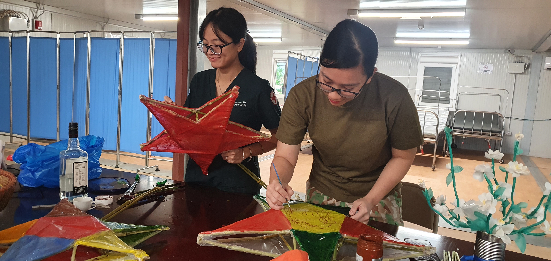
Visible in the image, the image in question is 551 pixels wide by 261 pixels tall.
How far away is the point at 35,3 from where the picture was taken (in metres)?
7.12

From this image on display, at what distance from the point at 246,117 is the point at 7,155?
18.1 feet

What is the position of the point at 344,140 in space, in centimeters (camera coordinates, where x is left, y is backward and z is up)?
(-27, -142, -4)

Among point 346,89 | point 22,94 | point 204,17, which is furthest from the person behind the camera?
point 22,94

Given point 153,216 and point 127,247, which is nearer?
point 127,247

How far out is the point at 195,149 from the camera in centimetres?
150

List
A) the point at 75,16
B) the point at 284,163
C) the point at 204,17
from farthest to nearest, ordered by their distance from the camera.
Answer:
the point at 75,16 > the point at 204,17 > the point at 284,163

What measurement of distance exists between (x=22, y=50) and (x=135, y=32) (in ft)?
8.33

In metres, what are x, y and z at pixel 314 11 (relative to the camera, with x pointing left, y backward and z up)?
(-0.70, -6.62, 2.12)

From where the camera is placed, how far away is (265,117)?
69.6 inches

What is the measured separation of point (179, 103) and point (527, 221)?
147 inches

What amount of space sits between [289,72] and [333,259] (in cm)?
755

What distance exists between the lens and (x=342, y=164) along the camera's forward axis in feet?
4.85

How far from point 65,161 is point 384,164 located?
123cm

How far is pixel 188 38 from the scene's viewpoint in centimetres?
391

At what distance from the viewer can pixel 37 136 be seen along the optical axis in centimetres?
605

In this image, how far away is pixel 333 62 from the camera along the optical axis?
3.89 feet

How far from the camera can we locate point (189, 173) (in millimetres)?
1750

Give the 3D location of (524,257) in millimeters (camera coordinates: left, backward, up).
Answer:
(-716, -1067, -365)

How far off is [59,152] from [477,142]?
10.1 m

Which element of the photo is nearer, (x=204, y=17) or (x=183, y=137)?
(x=183, y=137)

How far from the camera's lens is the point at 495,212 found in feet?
2.50
